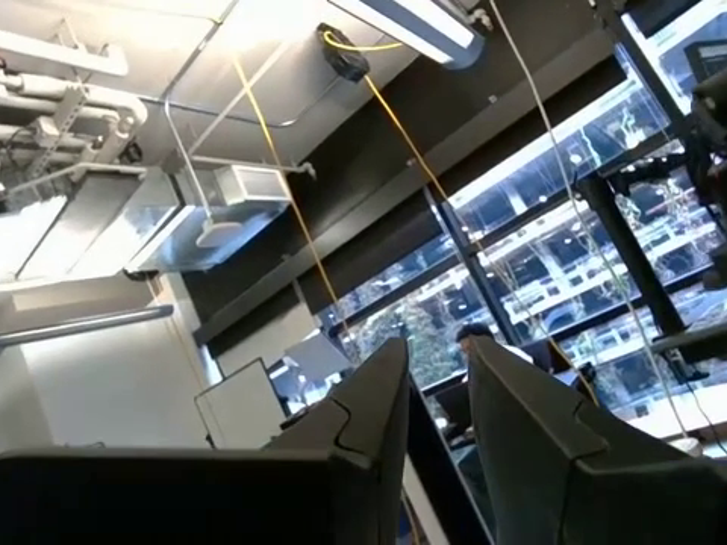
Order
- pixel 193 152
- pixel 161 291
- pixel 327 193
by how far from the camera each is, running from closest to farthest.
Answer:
pixel 193 152, pixel 327 193, pixel 161 291

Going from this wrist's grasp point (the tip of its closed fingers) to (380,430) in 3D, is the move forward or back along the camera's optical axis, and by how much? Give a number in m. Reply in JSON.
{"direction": "back", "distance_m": 0.044}

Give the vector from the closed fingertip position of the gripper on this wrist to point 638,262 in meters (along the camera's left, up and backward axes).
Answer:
(-0.607, 0.042, -0.971)

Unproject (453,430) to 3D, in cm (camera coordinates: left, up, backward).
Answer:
(-43.9, -76.8, -235.5)

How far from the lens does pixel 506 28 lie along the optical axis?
2779 mm

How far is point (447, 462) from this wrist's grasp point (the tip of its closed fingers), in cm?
143.1

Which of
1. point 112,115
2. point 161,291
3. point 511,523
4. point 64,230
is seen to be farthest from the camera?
point 161,291

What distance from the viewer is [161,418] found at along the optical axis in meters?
4.123

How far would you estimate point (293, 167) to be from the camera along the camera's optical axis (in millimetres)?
3553

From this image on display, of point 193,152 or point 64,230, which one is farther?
point 193,152

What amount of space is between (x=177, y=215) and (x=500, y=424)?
311.0 cm

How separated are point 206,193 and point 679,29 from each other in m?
2.831

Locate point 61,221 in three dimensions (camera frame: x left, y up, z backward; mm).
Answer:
(1581, 265, -2608)

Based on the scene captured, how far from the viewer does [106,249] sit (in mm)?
3110

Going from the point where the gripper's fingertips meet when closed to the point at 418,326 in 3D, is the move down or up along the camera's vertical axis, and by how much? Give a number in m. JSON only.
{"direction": "down", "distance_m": 0.376}

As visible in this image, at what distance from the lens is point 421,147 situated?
311.3 centimetres

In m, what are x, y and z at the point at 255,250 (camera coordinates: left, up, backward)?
(0.901, 0.182, -4.138)

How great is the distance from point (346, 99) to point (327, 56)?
493mm

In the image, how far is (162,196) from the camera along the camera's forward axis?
9.097ft

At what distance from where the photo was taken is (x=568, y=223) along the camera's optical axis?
120.17 inches

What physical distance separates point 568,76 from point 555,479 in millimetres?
3114

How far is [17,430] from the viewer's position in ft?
12.054

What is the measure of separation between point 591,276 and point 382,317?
1.505 metres

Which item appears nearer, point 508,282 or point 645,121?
point 645,121

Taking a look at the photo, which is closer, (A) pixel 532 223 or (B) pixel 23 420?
(A) pixel 532 223

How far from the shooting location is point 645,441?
6.1 cm

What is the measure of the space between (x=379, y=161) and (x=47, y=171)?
6.171ft
